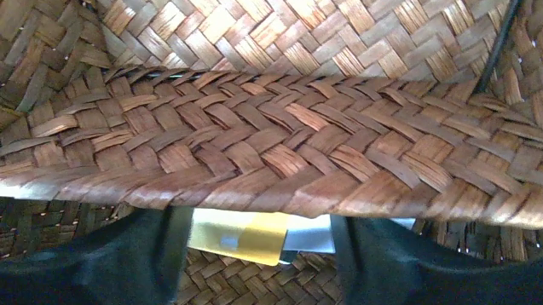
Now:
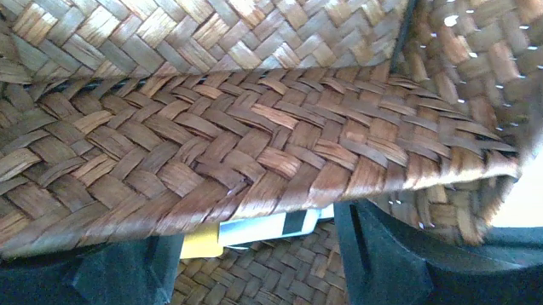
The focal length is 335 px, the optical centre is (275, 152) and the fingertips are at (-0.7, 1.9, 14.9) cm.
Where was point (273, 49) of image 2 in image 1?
[332, 53]
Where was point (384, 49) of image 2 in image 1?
[471, 64]
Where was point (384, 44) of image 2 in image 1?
[473, 58]
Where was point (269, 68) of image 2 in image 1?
[328, 73]
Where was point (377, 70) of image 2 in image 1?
[458, 87]
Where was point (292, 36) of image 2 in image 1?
[355, 40]
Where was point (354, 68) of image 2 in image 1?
[428, 83]
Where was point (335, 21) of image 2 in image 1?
[408, 26]
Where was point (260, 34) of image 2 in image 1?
[319, 36]
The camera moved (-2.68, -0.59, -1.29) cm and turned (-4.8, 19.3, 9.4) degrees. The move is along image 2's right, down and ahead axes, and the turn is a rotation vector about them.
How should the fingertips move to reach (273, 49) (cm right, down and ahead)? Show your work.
Match in image 1: (332, 53)
Lens distortion: small
Without the rotation = (332, 53) rotated by (4.8, -19.3, -9.4) degrees = (198, 22)
Parallax in x = 198 − 273 = -75 px
Pixels from centre = 198 − 275 = -77 px
Depth = (focal length × move right − pixels from centre × move ahead) / parallax = (335 × (-2.68) − (-77) × (-1.29)) / (-75) = (-897.8 − 99.33) / (-75) = -997.13 / (-75) = 13.3 cm
Right of the camera = (x − centre x) × depth / focal length = (273 − 275) × 13.3 / 335 = -0.1 cm
Down from the camera = (y − centre y) × depth / focal length = (49 − 152) × 13.3 / 335 = -4.1 cm
From the fingertips = (right, down, depth) − fingertips = (-0.1, -4.1, 13.3) − (-0.7, 1.9, 14.9) = (0.6, -6.0, -1.6) cm
Would closing now pinch that exact spot? no
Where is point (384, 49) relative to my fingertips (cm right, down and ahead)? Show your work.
Match in image 1: (471, 64)
Lens distortion: small
Without the rotation = (471, 64) rotated by (4.8, -19.3, -9.4) degrees = (327, 26)
Parallax in x = 327 − 384 = -57 px
Pixels from centre = 327 − 275 = 52 px
Depth = (focal length × move right − pixels from centre × move ahead) / parallax = (335 × (-2.68) − 52 × (-1.29)) / (-57) = (-897.8 − (-67.08)) / (-57) = -830.72 / (-57) = 14.6 cm
Right of the camera = (x − centre x) × depth / focal length = (384 − 275) × 14.6 / 335 = 4.8 cm
Down from the camera = (y − centre y) × depth / focal length = (49 − 152) × 14.6 / 335 = -4.5 cm
From the fingertips = (right, down, depth) − fingertips = (4.8, -4.5, 14.6) − (-0.7, 1.9, 14.9) = (5.5, -6.4, -0.3) cm
Would closing now pinch that exact spot? no
